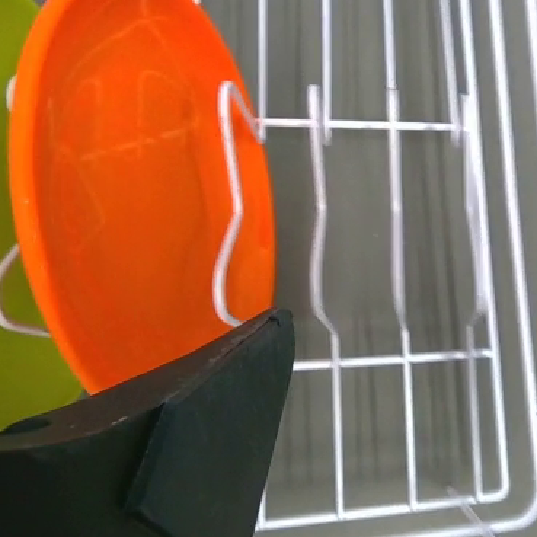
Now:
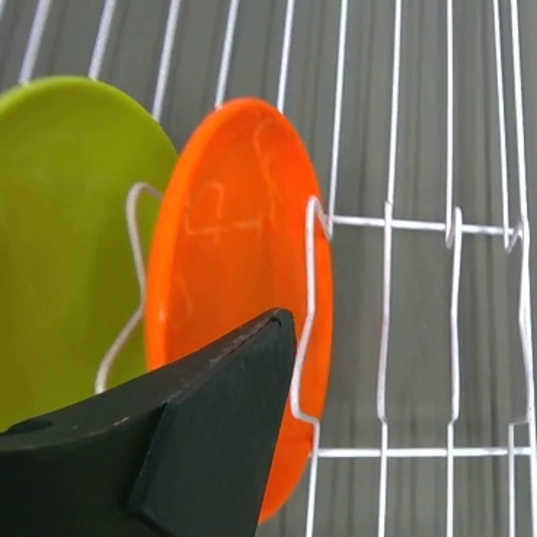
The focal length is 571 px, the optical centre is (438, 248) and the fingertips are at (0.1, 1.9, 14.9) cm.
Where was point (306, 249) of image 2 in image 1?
[222, 139]
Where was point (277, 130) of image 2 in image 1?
out of view
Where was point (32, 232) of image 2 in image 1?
out of view
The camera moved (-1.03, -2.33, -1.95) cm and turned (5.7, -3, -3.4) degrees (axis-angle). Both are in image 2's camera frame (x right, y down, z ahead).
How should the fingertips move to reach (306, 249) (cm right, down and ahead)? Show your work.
Match in image 1: (222, 139)
Lens distortion: small
With the camera's turn undone = (222, 139) rotated by (-5.7, 3, 3.4) degrees = (263, 187)
Disparity in y = 187 - 249 = -62 px
Pixels from centre = 187 - 248 = -61 px
Depth = (focal length × move down - pixels from centre × move ahead) / disparity = (571 × (-2.33) - (-61) × (-1.95)) / (-62) = (-1330.43 - 118.95) / (-62) = -1449.38 / (-62) = 23.4 cm
Right of the camera = (x - centre x) × depth / focal length = (306 - 438) × 23.4 / 571 = -5.4 cm
Down from the camera = (y - centre y) × depth / focal length = (249 - 248) × 23.4 / 571 = 0.0 cm
From the fingertips = (right, down, depth) - fingertips = (-5.4, 0.0, 23.4) - (0.1, 1.9, 14.9) = (-5.5, -1.9, 8.5) cm
Between the fingers? no
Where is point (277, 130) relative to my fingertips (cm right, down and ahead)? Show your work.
Match in image 1: out of view, so can't triangulate
Depth by eye ≈ 21.3 cm
Right of the camera = (x - centre x) × depth / focal length = (277 - 438) × 21.3 / 571 = -6.0 cm
Down from the camera = (y - centre y) × depth / focal length = (130 - 248) × 21.3 / 571 = -4.4 cm
From the fingertips = (right, down, depth) - fingertips = (-6.0, -4.4, 21.3) - (0.1, 1.9, 14.9) = (-6.1, -6.3, 6.4) cm
Between the fingers? no
